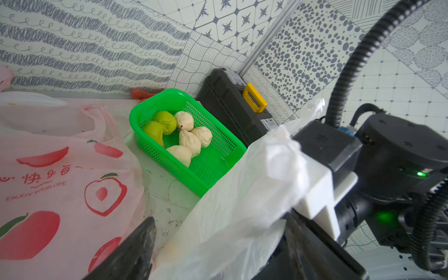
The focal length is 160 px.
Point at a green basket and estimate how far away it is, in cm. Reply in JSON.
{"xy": [216, 166], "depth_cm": 58.6}
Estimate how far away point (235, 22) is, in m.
0.589
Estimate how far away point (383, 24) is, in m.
0.079
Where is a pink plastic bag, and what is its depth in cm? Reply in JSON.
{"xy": [61, 174], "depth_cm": 25.1}
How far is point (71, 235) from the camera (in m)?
0.218
